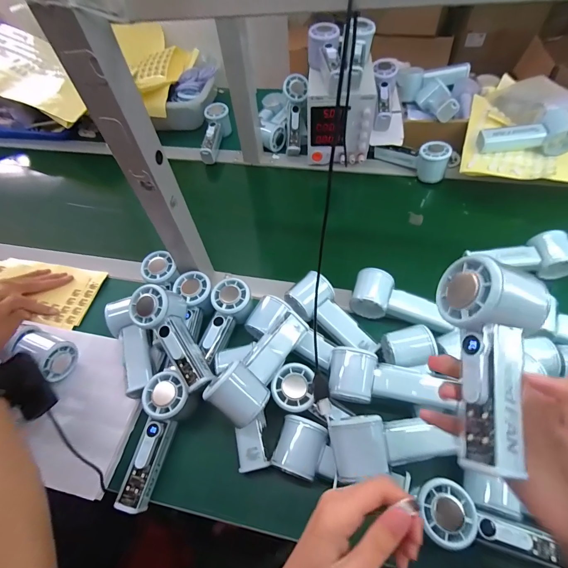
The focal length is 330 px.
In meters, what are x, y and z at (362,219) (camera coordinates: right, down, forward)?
(0.188, -0.156, 0.790)

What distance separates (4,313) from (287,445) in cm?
36.3

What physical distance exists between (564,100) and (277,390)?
0.772 metres

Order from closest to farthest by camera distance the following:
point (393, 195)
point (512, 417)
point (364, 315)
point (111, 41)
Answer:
point (512, 417) < point (111, 41) < point (364, 315) < point (393, 195)

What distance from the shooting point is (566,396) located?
0.722ft

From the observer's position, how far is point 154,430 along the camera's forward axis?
0.401 metres

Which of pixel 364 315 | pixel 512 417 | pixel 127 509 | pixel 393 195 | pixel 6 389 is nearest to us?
pixel 512 417

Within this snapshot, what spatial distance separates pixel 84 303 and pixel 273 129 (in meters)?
0.521

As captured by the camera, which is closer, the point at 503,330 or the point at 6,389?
the point at 503,330

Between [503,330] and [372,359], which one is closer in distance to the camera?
[503,330]

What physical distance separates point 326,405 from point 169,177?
33.4 cm

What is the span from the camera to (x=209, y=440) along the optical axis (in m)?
0.470

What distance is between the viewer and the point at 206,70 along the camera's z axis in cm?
85.0

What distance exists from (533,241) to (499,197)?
0.217 m

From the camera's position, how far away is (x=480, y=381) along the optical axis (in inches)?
9.18

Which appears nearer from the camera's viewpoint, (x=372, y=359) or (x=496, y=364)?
(x=496, y=364)

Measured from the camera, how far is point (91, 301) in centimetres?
56.9

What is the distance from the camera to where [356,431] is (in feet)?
1.140

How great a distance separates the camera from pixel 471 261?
10.17 inches

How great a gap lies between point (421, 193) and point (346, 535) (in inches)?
26.39

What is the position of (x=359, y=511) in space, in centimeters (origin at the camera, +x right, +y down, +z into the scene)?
(5.1, 15.5, 22.4)

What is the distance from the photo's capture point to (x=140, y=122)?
334mm

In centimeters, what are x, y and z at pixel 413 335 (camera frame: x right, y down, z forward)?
(17.3, 6.8, 43.9)
